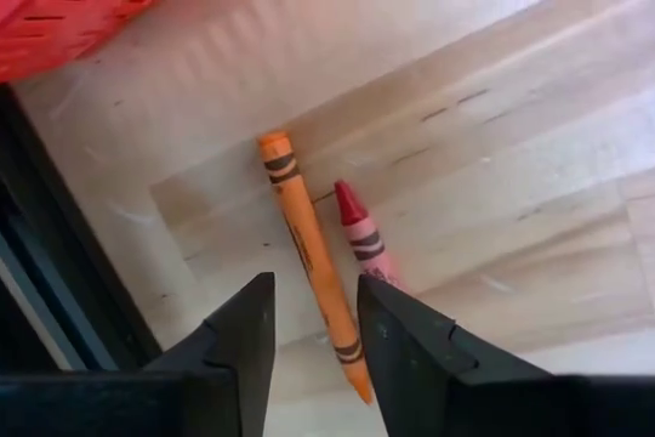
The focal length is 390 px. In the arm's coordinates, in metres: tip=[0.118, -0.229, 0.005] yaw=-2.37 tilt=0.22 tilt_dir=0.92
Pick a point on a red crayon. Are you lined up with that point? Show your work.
Red crayon: pixel (360, 230)
Where the gripper would land: (323, 271)
Gap right in the image ≈ 0.010 m
Gap up in the image ≈ 0.014 m
Image right, in the arm's axes = (cos(yaw), sin(yaw)) = (cos(-2.37), sin(-2.37)) = (-0.717, -0.697)
Image up, in the arm's axes = (-sin(yaw), cos(yaw)) = (0.697, -0.717)
Move = gap right × image right + gap up × image up = 0.010 × (-0.717, -0.697) + 0.014 × (0.697, -0.717) = (0.003, -0.017) m
New position = tip + move = (0.118, -0.229) + (0.003, -0.017) = (0.121, -0.246) m
Distance to move = √(0.003² + (-0.017)²) = 0.017 m
Lined up (within 0.02 m)? 0.017 < 0.02, so yes
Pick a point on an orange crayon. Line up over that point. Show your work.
Orange crayon: pixel (277, 153)
Where the gripper would land: (323, 271)
Gap right in the image ≈ -0.015 m
Gap up in the image ≈ 0.035 m
Image right, in the arm's axes = (cos(yaw), sin(yaw)) = (cos(-2.37), sin(-2.37)) = (-0.717, -0.697)
Image up, in the arm's axes = (-sin(yaw), cos(yaw)) = (0.697, -0.717)
Move = gap right × image right + gap up × image up = -0.015 × (-0.717, -0.697) + 0.035 × (0.697, -0.717) = (0.035, -0.015) m
New position = tip + move = (0.118, -0.229) + (0.035, -0.015) = (0.153, -0.244) m
Distance to move = √(0.035² + (-0.015)²) = 0.038 m
Lined up already (within 0.02 m)? 0.038 ≥ 0.02, so no
